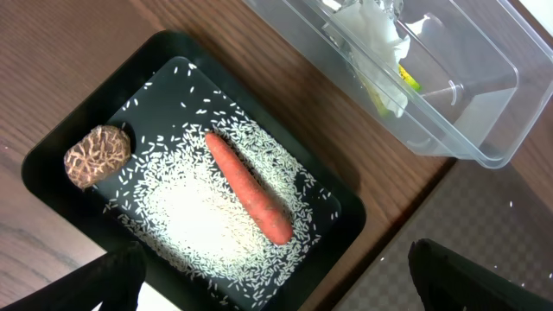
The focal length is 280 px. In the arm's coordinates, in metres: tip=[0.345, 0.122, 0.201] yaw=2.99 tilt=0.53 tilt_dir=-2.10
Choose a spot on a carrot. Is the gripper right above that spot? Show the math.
Carrot: pixel (263, 208)
Spot straight below the gripper: (236, 196)
Gap right in the picture: about 0.027 m
Gap up in the picture: about -0.011 m
Picture right, in the arm's axes = (cos(yaw), sin(yaw)) = (cos(2.99), sin(2.99)) = (-0.989, 0.151)
Picture up, in the arm's axes = (-sin(yaw), cos(yaw)) = (-0.151, -0.989)
Move = gap right * picture right + gap up * picture up = 0.027 * (-0.989, 0.151) + (-0.011) * (-0.151, -0.989) = (-0.025, 0.015) m
Goal = tip + move = (0.345, 0.122) + (-0.025, 0.015) = (0.320, 0.137) m
Length of the move = sqrt((-0.025)^2 + 0.015^2) = 0.029 m
Lined up (within 0.02 m)? 0.029 >= 0.02, so no
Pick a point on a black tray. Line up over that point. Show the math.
Black tray: pixel (78, 206)
Spot straight below the gripper: (236, 196)
Gap right in the picture: about -0.147 m
Gap up in the picture: about -0.009 m
Picture right, in the arm's axes = (cos(yaw), sin(yaw)) = (cos(2.99), sin(2.99)) = (-0.989, 0.151)
Picture up, in the arm's axes = (-sin(yaw), cos(yaw)) = (-0.151, -0.989)
Move = gap right * picture right + gap up * picture up = -0.147 * (-0.989, 0.151) + (-0.009) * (-0.151, -0.989) = (0.147, -0.013) m
Goal = tip + move = (0.345, 0.122) + (0.147, -0.013) = (0.492, 0.109) m
Length of the move = sqrt(0.147^2 + (-0.013)^2) = 0.148 m
Lined up before the move (within 0.02 m)? 0.148 >= 0.02, so no
